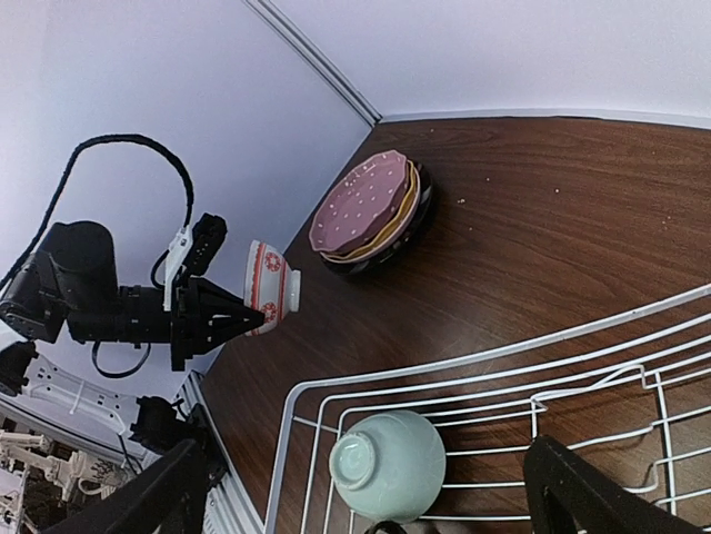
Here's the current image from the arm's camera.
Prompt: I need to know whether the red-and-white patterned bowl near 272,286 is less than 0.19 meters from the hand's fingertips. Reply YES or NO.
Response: NO.

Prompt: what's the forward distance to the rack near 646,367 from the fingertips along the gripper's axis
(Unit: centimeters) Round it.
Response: 13

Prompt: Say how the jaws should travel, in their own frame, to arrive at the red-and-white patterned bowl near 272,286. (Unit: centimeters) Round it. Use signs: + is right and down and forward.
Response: -10, 9, 29

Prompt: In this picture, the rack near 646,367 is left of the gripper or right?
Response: right

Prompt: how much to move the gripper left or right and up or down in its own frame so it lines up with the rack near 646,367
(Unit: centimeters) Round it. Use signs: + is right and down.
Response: 24, 9

